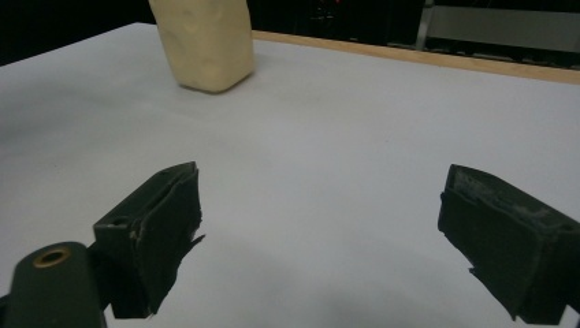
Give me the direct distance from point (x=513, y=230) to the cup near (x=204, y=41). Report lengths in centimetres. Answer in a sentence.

The vector from point (x=513, y=230) to the cup near (x=204, y=41) has a length of 30.7 cm.

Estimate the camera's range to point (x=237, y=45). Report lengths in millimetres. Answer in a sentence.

Point (x=237, y=45) appears at a camera distance of 333 mm.

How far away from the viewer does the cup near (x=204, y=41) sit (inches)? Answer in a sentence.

The distance from the camera to the cup near (x=204, y=41) is 11.9 in.

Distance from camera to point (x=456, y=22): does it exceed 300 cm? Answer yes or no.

No

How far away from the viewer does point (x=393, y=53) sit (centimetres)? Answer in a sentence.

In camera coordinates, point (x=393, y=53) has a depth of 46.3 cm.

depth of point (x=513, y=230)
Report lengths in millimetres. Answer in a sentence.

Along the camera's viewing axis, point (x=513, y=230) is 67 mm out.

